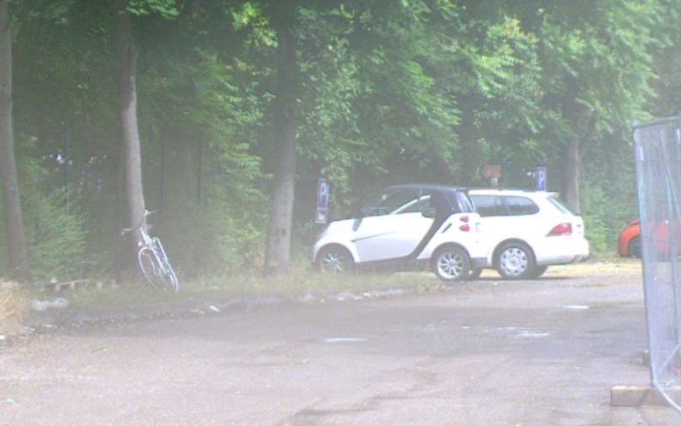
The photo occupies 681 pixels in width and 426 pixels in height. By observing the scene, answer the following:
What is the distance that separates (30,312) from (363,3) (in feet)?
29.5

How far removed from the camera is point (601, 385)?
77.4 feet

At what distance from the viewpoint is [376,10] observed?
37.6m

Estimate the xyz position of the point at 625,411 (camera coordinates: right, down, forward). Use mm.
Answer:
(2064, 1432, 21177)

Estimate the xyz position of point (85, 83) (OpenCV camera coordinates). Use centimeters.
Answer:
(-366, -185, 4201)

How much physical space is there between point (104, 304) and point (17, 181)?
2.14 m

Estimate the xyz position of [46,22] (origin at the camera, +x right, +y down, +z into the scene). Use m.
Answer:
(-3.77, -2.42, 37.66)

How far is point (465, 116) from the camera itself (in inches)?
2023

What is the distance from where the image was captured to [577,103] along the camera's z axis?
62564mm

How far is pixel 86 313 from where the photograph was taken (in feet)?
99.9

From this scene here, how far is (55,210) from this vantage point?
33.3 meters

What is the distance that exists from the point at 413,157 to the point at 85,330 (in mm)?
24261

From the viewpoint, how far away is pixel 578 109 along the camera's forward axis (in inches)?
2463

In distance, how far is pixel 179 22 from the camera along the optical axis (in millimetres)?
35973

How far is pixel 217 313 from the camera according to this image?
33.0 metres

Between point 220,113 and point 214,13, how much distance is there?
25.2ft
